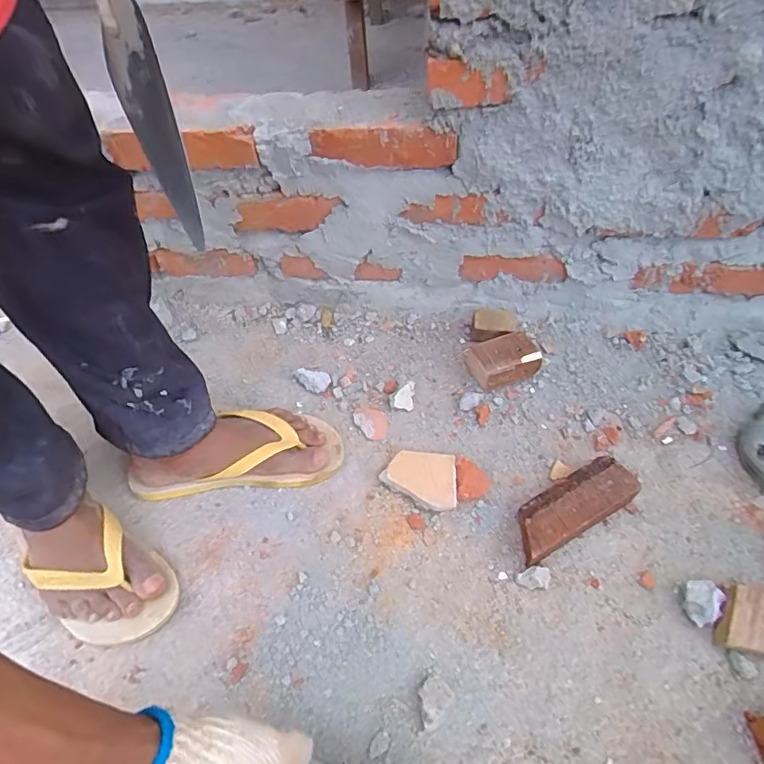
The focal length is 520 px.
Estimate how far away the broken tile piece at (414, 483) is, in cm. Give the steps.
Edges: (379, 479), (456, 479)
True size ≈ 9.0 cm
Size in the image = 456 − 379 = 77 px
Distance from the camera = focal length × true size ÷ size in the image = 520 × 9.0 ÷ 77 = 60.8 cm
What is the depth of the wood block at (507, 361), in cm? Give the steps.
Edges: (468, 371), (539, 347)
True size ≈ 10.0 cm
Size in the image = √((539 − 468)² + (371 − 347)²) = 75 px
Distance from the camera = focal length × true size ÷ size in the image = 520 × 10.0 ÷ 75 = 69.3 cm
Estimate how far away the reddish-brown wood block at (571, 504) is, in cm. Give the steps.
Edges: (523, 549), (636, 475)
True size ≈ 14.4 cm
Size in the image = √((636 − 523)² + (549 − 475)²) = 135 px
Distance from the camera = focal length × true size ÷ size in the image = 520 × 14.4 ÷ 135 = 55.5 cm
